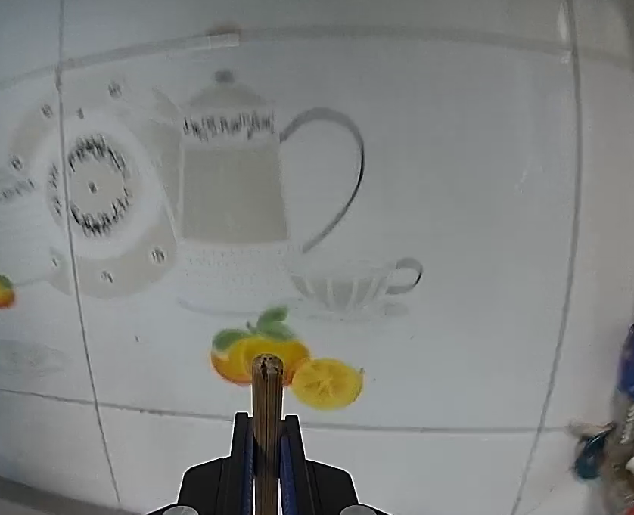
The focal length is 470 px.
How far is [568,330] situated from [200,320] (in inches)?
9.59

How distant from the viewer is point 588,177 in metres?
0.252

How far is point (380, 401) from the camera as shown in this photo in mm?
294

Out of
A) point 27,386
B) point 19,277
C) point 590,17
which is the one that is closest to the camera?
point 590,17

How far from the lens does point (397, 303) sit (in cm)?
28.0

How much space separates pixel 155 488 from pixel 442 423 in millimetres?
233

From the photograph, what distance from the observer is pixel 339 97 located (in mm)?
258

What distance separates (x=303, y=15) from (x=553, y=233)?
19.6 cm

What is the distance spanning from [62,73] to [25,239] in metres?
0.123

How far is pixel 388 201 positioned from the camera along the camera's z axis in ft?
0.878

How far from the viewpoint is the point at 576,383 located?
279mm

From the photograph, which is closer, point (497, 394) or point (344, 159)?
point (344, 159)

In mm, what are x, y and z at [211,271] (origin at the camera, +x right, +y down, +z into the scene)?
(-66, 9, 286)

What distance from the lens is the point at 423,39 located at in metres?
0.246

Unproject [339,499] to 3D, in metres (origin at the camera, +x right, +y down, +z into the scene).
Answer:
(0.006, 0.051, 0.089)

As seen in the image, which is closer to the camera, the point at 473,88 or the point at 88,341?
the point at 473,88

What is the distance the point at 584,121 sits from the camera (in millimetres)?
245

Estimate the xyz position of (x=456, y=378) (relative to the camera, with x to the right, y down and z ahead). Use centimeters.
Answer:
(9.2, 7.6, 28.6)

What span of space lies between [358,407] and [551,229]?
0.169 meters

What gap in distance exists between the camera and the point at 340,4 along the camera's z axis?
0.246 metres

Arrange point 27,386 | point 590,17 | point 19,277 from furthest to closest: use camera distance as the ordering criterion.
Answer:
point 27,386 → point 19,277 → point 590,17

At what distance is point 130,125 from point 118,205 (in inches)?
2.07

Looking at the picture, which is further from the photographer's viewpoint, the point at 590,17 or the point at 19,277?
the point at 19,277
